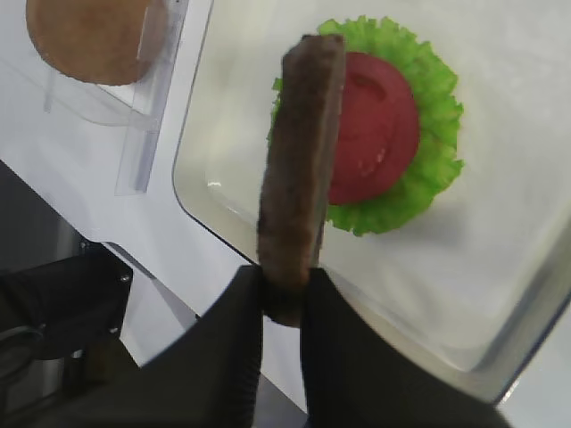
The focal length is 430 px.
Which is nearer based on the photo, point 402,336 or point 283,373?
point 402,336

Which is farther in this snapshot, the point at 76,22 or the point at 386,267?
the point at 76,22

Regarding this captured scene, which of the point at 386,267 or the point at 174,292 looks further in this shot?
the point at 174,292

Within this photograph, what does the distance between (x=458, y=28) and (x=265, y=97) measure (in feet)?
0.422

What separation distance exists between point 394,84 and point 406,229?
0.085 meters

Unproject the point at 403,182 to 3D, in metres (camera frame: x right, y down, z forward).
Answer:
(0.061, -0.010, 0.230)

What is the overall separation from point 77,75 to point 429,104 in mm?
238

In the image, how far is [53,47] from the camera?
11.45 inches

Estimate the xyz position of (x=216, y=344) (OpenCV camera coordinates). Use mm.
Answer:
(-13, 25, 77)

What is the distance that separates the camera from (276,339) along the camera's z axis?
0.328 meters

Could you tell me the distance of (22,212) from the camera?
54.7 cm

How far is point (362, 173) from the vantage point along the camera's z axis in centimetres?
23.4

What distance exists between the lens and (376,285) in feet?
0.888

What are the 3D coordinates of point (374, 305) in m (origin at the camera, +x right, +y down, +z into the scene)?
(0.054, 0.066, 0.274)

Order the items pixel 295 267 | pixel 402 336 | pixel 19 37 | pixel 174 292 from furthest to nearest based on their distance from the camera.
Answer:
pixel 19 37 → pixel 174 292 → pixel 402 336 → pixel 295 267

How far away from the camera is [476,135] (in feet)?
0.743

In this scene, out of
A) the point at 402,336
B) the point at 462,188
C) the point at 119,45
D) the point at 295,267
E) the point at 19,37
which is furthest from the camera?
the point at 19,37

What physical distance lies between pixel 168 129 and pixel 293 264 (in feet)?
0.963

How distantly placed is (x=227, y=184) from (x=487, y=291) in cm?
19.2

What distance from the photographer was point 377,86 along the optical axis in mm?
226

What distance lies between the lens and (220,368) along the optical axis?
0.068m

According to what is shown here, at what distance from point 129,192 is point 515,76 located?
0.307 metres

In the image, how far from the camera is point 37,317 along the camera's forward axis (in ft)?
1.282
